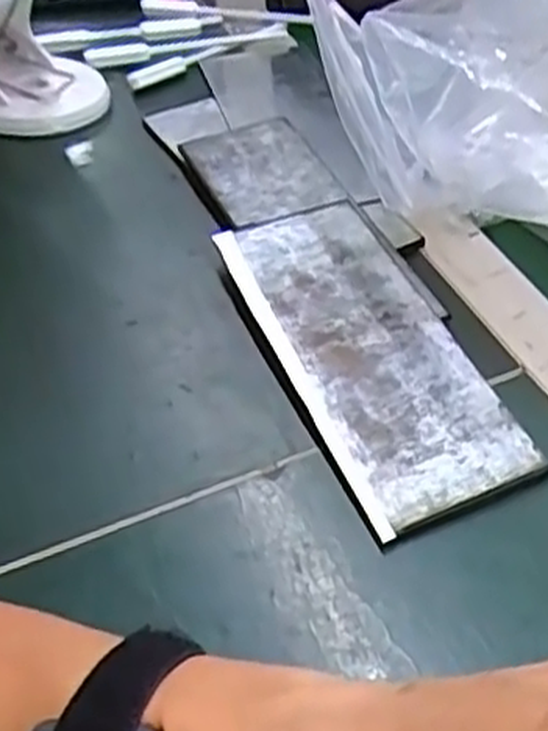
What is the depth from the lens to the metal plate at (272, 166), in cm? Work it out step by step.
Opposite edges: (179, 147), (346, 198)
Real span across the view ≈ 10.6 cm
Apparent span = √((346 - 179)² + (198 - 147)²) = 175 px
Focal length ≈ 900 px
Depth = focal length · real span / apparent span = 900 · 10.6 / 175 = 54.5 cm
